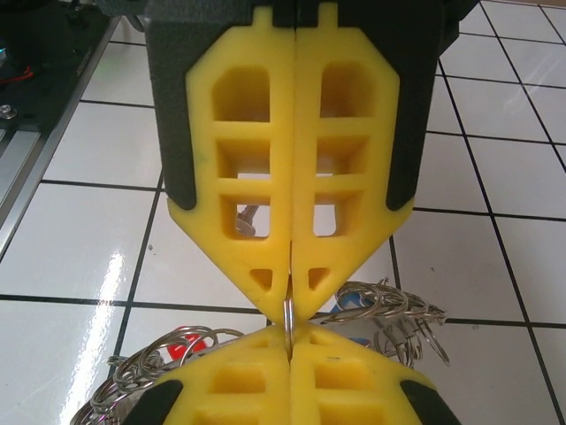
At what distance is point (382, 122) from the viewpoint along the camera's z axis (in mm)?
68

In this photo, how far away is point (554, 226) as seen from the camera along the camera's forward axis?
31.9 centimetres

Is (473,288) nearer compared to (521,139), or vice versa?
(473,288)

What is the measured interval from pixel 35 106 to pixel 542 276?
47.7cm

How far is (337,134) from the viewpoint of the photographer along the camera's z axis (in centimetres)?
6.8

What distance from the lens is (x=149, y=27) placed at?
2.42 inches

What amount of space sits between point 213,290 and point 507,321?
22.5 cm

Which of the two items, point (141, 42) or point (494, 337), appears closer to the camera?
point (494, 337)

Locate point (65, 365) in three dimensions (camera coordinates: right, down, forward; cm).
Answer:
(-14.0, 9.6, 22.2)

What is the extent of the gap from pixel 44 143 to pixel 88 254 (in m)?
0.127

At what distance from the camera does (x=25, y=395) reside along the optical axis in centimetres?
21.2

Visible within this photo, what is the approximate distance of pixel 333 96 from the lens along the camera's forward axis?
75 millimetres

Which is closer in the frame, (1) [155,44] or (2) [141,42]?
(1) [155,44]

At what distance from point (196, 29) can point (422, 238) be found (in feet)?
0.909

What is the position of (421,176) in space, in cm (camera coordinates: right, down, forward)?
(13.3, -3.8, 33.5)

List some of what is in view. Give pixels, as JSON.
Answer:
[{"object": "keyring", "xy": [288, 312]}]

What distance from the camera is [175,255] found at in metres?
0.268

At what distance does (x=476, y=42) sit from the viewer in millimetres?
472
